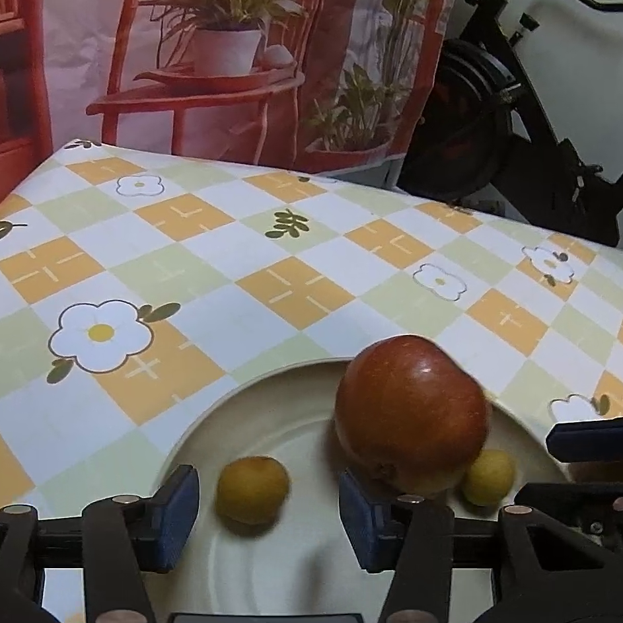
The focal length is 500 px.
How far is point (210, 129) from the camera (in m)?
0.774
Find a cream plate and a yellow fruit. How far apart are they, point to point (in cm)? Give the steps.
Cream plate: at (300, 565), depth ≈ 18.0 cm
Yellow fruit: at (252, 485), depth ≈ 17.3 cm
Offset across the image ≈ 3.9 cm
Depth offset = 18.0 − 17.3 = 0.7 cm
Distance = √(offset across the image² + depth offset²) = √(3.9² + 0.7²) = 4.0 cm
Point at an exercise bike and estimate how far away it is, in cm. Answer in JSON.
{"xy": [465, 148], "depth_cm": 124.2}
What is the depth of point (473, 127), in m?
1.183
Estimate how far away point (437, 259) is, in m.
0.362
